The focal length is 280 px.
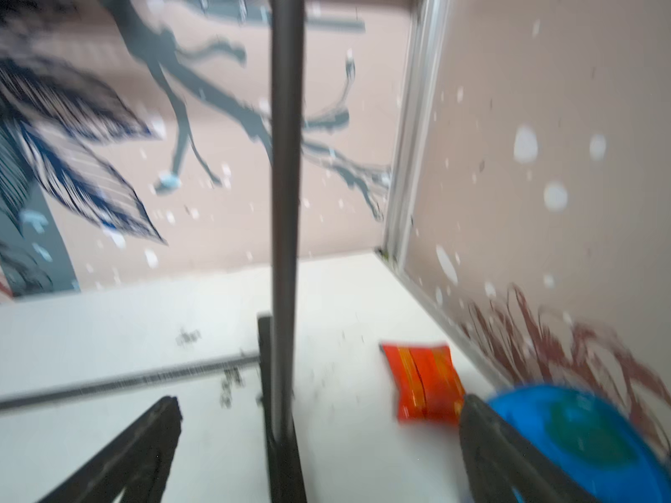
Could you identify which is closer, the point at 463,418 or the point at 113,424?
the point at 463,418

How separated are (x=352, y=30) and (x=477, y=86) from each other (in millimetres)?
202

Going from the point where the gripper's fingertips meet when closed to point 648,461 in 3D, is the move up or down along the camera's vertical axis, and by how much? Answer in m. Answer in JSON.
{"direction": "down", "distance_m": 0.060}

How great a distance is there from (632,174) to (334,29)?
391 mm

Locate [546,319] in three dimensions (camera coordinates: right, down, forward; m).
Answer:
(0.232, 0.069, 0.327)

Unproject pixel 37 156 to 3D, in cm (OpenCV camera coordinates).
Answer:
(-41.3, -12.2, 36.2)

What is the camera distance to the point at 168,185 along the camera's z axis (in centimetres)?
43.7

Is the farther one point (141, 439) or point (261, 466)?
point (261, 466)

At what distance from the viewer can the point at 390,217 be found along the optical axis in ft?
1.931

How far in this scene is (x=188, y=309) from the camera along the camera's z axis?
0.402m

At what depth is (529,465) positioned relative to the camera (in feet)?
0.226

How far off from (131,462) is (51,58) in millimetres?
487

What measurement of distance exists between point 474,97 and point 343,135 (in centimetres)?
20.4

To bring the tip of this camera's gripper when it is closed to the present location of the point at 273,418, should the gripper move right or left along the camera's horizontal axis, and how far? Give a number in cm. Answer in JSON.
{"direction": "left", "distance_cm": 4.5}

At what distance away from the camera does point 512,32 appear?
317 millimetres

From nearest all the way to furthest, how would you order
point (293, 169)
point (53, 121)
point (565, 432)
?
point (293, 169), point (565, 432), point (53, 121)

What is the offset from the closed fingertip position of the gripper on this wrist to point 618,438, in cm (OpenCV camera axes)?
(17.5, 5.5, 8.6)

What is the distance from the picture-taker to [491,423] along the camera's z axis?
82 mm

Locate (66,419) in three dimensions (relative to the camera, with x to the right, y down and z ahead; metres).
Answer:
(-0.263, 0.152, 0.260)

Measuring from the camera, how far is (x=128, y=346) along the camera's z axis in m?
0.338

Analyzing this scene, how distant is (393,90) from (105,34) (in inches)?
16.43

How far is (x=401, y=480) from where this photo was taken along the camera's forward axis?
247 mm

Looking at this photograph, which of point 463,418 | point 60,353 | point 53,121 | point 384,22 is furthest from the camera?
point 384,22

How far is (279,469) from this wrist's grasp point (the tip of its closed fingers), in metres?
0.181

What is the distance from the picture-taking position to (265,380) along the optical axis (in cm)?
30.5

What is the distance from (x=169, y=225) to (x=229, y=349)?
0.243 metres

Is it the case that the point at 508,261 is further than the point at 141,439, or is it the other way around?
the point at 508,261
